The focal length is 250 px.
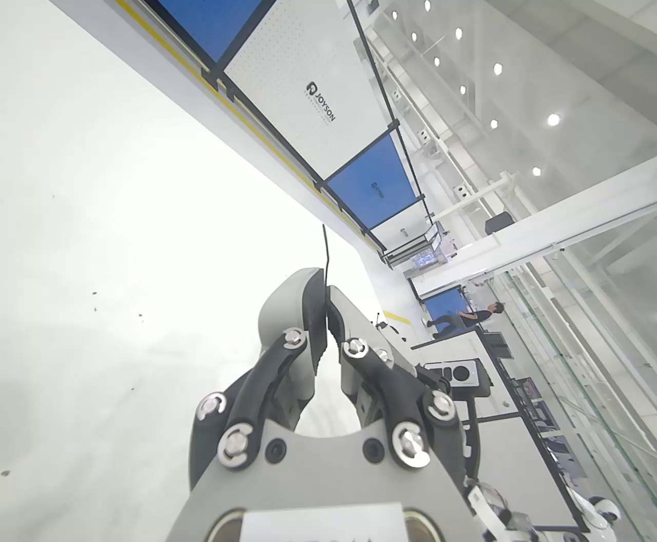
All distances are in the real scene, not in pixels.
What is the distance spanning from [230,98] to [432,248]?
3274mm

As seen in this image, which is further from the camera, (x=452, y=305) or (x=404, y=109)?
(x=404, y=109)

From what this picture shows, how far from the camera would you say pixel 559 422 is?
163.98 inches

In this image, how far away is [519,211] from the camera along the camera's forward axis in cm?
427.0

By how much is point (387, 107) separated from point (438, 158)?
13.418 feet

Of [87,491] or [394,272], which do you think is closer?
[87,491]

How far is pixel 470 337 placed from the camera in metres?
1.01

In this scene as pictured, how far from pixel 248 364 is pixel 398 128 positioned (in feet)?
8.94

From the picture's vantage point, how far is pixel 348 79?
5.954ft

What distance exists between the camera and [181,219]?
0.769 feet

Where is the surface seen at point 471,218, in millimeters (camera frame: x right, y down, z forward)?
(3133, -1473, 4901)

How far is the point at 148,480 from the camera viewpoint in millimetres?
134

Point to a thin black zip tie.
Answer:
(328, 258)

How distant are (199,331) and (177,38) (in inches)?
91.40

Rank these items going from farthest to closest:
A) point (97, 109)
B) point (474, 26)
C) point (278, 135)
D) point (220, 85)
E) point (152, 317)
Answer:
point (474, 26) → point (278, 135) → point (220, 85) → point (97, 109) → point (152, 317)

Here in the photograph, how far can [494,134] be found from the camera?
181.73 inches

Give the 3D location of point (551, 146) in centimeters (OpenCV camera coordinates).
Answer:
(361.7, -227.0, 359.8)

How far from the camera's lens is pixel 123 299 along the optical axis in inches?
6.43
